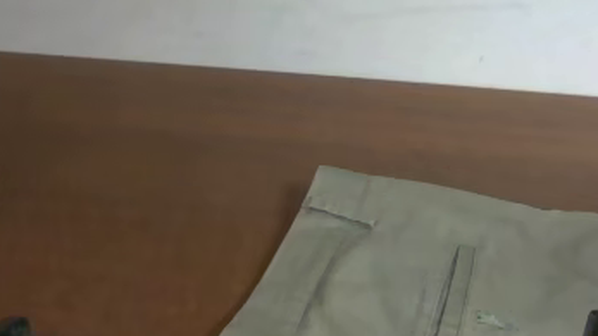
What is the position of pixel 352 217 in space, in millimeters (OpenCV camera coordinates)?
(38, 35, 399)

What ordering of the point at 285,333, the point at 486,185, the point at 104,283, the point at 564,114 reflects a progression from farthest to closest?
the point at 564,114 → the point at 486,185 → the point at 104,283 → the point at 285,333

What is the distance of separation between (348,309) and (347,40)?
0.34m

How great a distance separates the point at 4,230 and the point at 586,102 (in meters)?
0.55

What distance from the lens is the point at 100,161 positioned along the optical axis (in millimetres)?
452

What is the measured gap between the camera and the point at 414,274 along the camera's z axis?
1.162 ft

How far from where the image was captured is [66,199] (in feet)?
1.34

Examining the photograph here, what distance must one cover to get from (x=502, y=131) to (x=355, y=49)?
175 millimetres

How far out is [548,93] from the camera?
0.59 metres

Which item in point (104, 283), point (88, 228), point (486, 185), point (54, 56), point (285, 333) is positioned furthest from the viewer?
point (54, 56)

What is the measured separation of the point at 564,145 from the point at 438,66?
15.4 centimetres

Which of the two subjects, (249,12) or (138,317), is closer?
(138,317)

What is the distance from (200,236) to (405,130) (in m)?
0.23

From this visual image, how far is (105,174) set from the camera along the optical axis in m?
0.44

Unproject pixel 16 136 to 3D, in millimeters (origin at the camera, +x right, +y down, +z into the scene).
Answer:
(-239, -27, 478)

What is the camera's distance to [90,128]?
49.7 cm

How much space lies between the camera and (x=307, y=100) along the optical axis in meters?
0.56

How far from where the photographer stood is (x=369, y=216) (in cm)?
40.2

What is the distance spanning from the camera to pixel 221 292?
33.8 cm

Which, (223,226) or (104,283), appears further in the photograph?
(223,226)

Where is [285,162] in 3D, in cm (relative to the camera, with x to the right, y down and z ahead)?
(-1.1, -0.5, 45.9)

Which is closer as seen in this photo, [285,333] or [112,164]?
[285,333]

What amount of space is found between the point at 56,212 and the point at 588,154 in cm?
44.2
